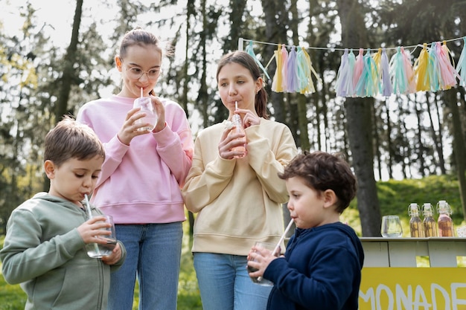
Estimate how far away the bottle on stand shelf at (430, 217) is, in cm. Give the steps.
Edge pixels: (427, 202), (430, 237)
Physical size: about 25.4 cm
Size in the image = sqrt((430 - 427)^2 + (237 - 202)^2) = 35 px
Focal length: about 500 px
Depth = focal length * physical size / size in the image = 500 * 25.4 / 35 = 362.9 cm
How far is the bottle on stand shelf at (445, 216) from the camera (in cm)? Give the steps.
Edge pixels: (444, 200), (446, 237)
Physical size: about 26.4 cm
Size in the image = sqrt((446 - 444)^2 + (237 - 200)^2) = 37 px
Depth = focal length * physical size / size in the image = 500 * 26.4 / 37 = 356.8 cm
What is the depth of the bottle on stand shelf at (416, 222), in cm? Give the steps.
Edge pixels: (414, 202), (416, 237)
Physical size: about 26.1 cm
Size in the image = sqrt((416 - 414)^2 + (237 - 202)^2) = 35 px
Depth = focal length * physical size / size in the image = 500 * 26.1 / 35 = 372.9 cm
